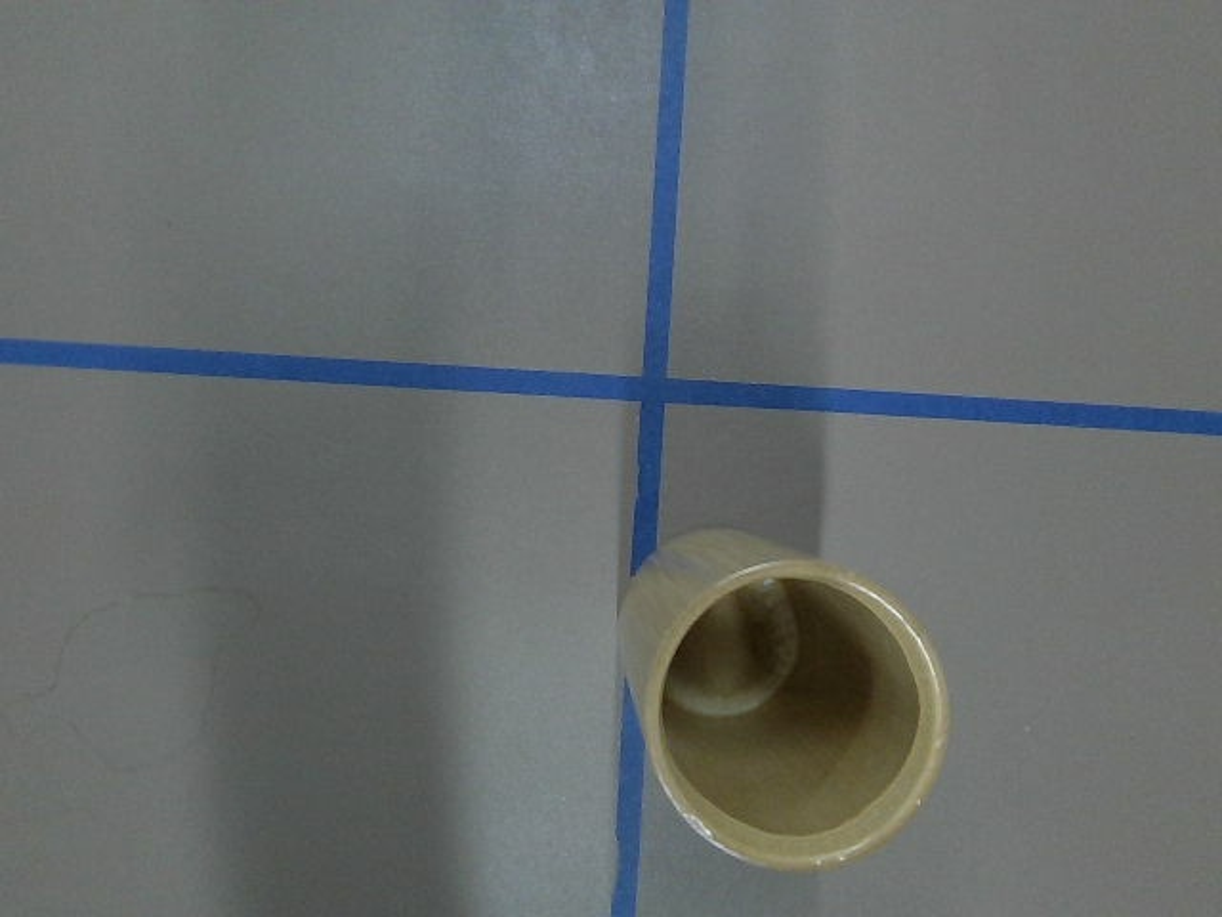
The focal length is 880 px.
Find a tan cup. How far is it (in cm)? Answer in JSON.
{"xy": [787, 686], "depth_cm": 34.9}
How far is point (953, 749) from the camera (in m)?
0.368
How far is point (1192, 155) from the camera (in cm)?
37.4
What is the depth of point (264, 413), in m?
0.352
